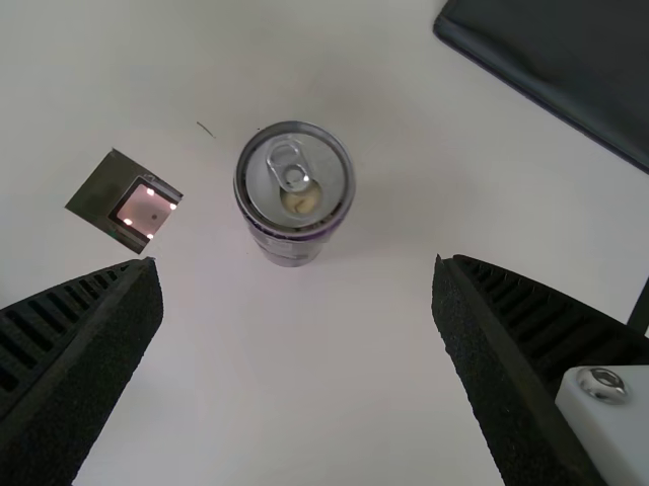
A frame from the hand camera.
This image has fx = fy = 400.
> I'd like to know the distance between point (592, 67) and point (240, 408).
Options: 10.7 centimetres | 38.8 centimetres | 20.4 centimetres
38.8 centimetres
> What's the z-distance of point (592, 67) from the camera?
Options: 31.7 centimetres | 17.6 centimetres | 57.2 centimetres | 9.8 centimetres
31.7 centimetres
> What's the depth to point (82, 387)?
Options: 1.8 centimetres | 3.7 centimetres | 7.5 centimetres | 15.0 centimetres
7.5 centimetres
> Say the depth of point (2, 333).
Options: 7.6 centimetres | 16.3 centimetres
7.6 centimetres
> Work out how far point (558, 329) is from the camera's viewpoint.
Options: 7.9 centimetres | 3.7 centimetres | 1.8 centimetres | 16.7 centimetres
7.9 centimetres
